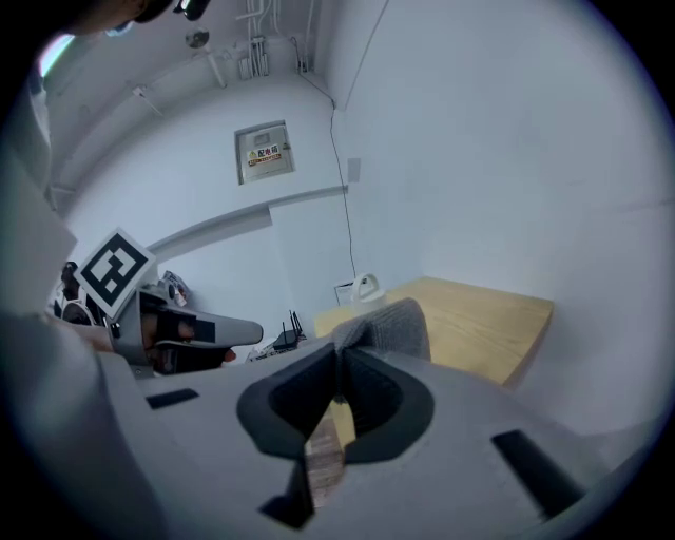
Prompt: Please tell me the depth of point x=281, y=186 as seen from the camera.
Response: 108.7 cm

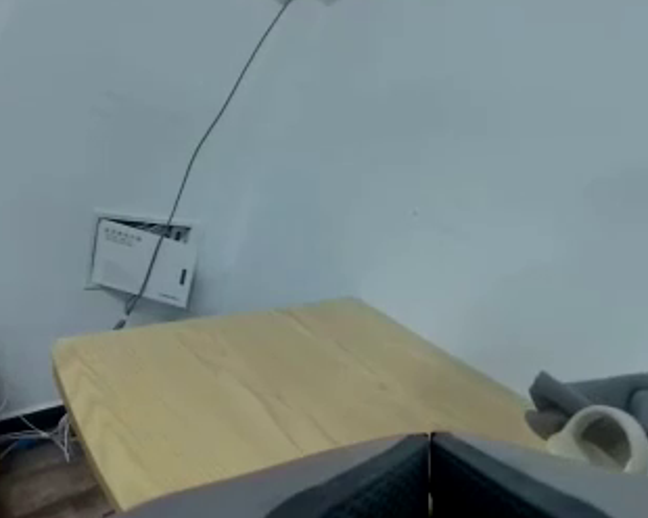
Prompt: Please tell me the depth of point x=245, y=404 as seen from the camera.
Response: 33.6 cm

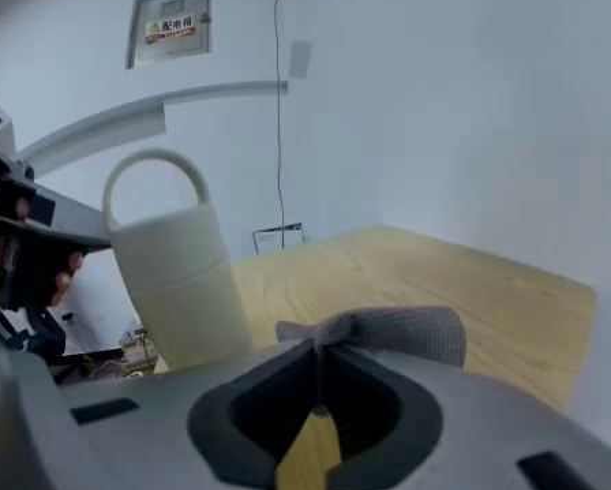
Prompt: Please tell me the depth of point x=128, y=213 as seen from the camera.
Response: 95.0 cm

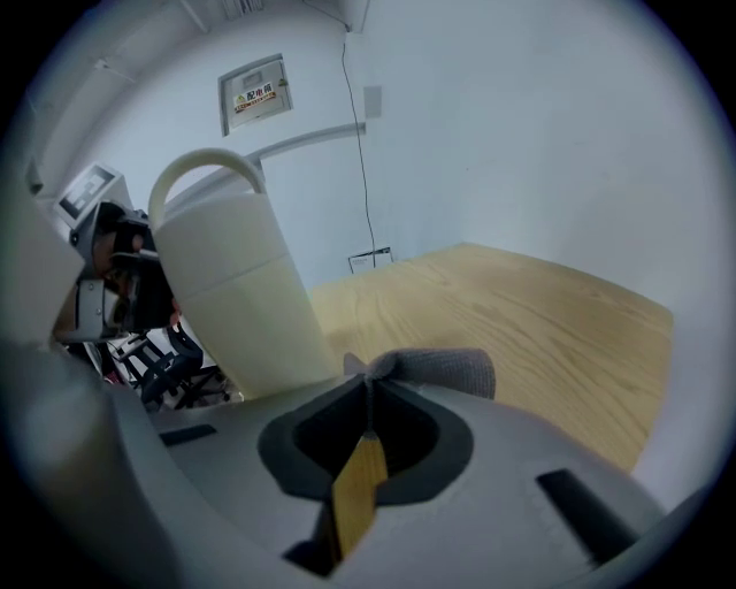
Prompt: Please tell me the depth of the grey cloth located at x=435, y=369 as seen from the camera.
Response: 9.4 cm

